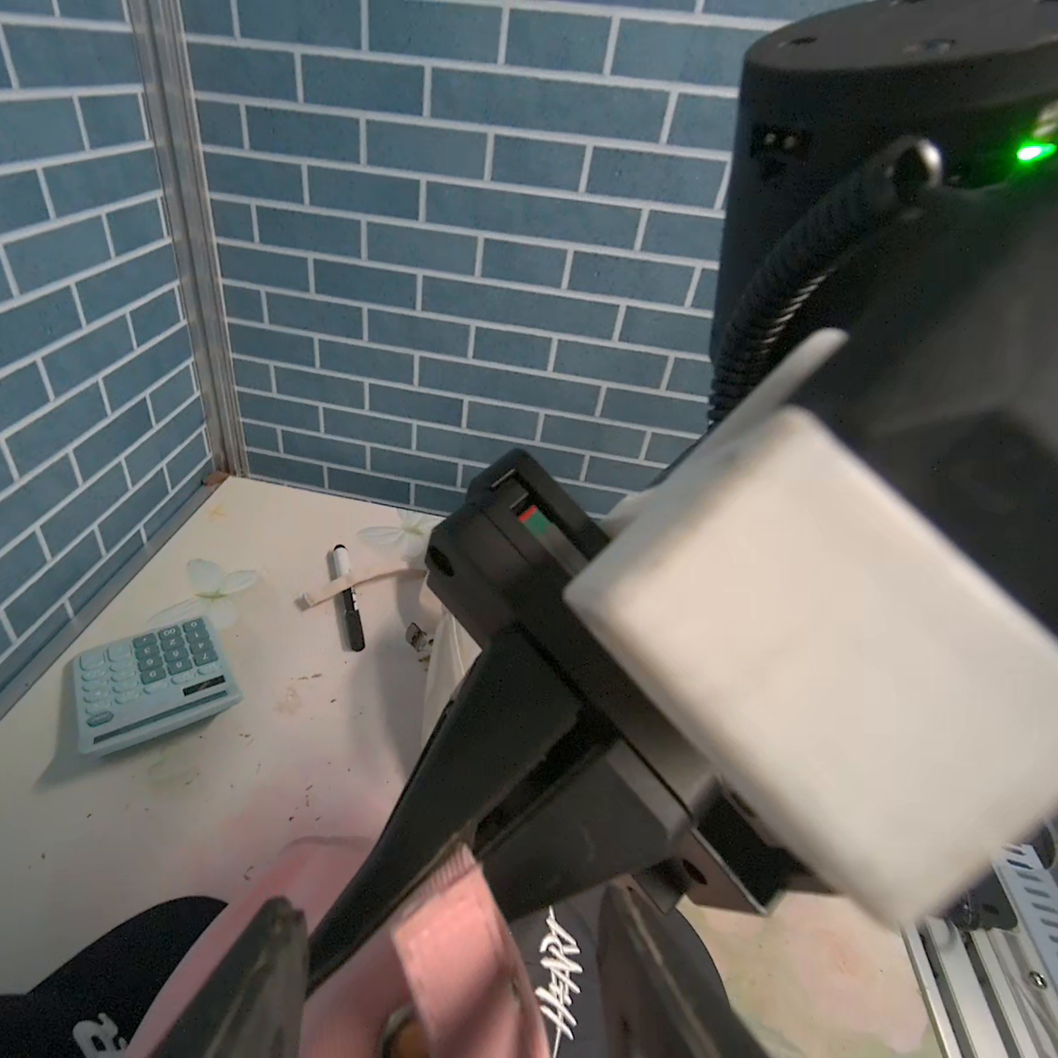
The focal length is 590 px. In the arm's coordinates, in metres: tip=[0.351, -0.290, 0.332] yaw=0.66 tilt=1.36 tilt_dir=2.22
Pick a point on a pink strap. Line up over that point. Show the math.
Pink strap: at (446, 942)
Spot straight below the gripper: (449, 910)
Gap right in the picture ≈ -0.001 m
Gap up in the picture ≈ -0.004 m
Picture right, in the arm's axes = (cos(yaw), sin(yaw)) = (cos(0.66), sin(0.66)) = (0.790, 0.613)
Picture up, in the arm's axes = (-sin(yaw), cos(yaw)) = (-0.613, 0.790)
Move = gap right × picture right + gap up × picture up = -0.001 × (0.790, 0.613) + (-0.004) × (-0.613, 0.790) = (0.002, -0.004) m
New position = tip + move = (0.351, -0.290) + (0.002, -0.004) = (0.353, -0.294) m
Length of the move = √(0.002² + (-0.004)²) = 0.004 m
Already lined up (within 0.02 m)? 0.004 < 0.02, so yes
